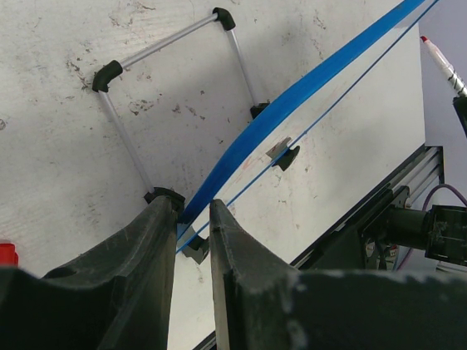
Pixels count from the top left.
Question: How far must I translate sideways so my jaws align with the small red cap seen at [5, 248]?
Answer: 115mm left

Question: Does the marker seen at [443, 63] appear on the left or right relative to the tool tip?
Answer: right

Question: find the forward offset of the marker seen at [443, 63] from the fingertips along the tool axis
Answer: 181mm

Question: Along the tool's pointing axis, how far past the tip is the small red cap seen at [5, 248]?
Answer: 14mm

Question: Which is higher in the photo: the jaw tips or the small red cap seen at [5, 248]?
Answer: the jaw tips

